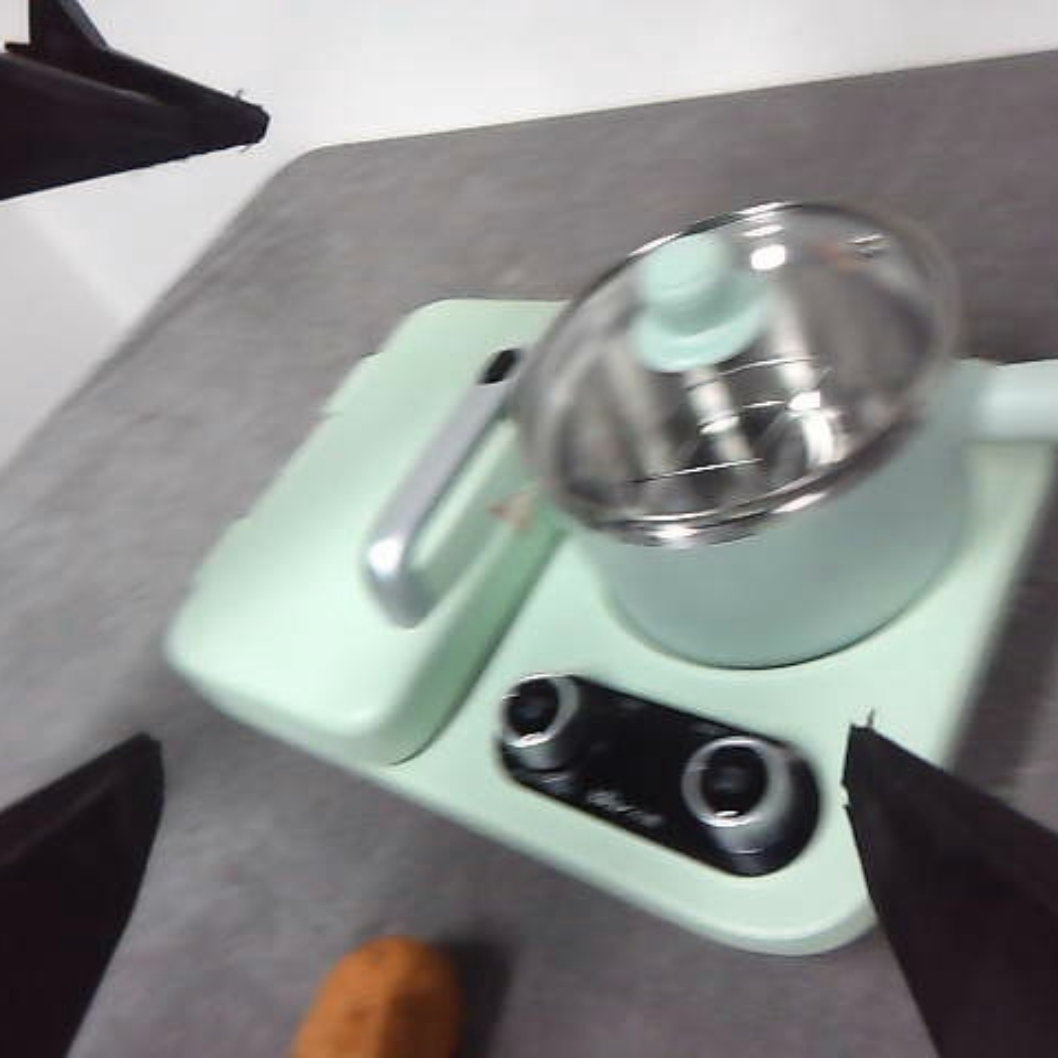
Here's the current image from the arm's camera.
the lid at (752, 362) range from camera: 34.6 cm.
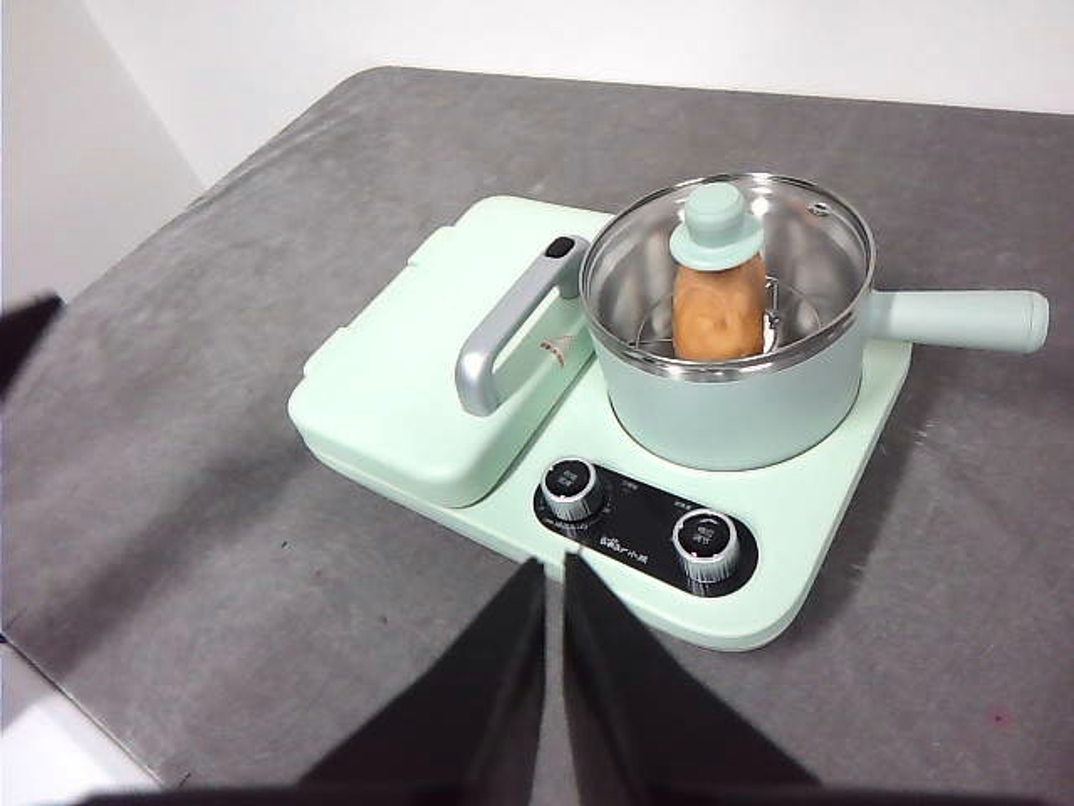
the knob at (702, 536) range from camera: 39.0 cm.
